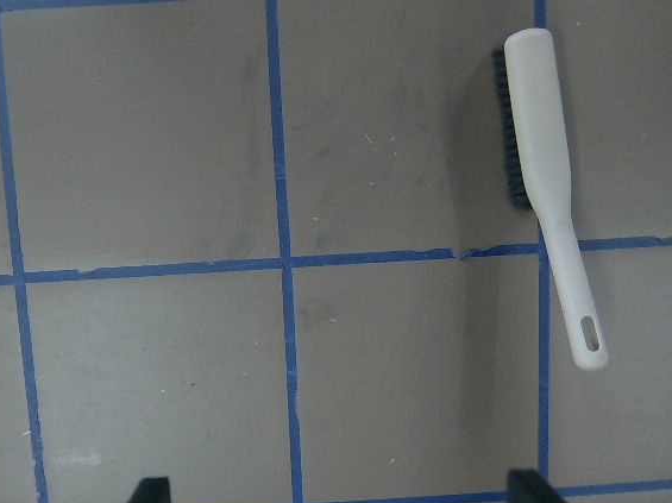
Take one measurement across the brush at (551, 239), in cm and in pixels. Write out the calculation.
Physical span ≈ 26.1 cm
Endpoints: (516, 33), (572, 356)
Span in pixels = √((572 - 516)² + (356 - 33)²) = 328 px
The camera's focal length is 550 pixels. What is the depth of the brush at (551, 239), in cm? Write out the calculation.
Distance = focal length · physical span / span in pixels = 550 · 26.1 / 328 = 43.8 cm
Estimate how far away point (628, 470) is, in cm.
53.7
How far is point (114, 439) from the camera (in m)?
0.525
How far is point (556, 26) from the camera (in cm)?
48.4
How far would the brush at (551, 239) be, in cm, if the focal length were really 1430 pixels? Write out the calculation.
Distance = focal length · physical span / span in pixels = 1430 · 26.1 / 328 = 113.8 cm
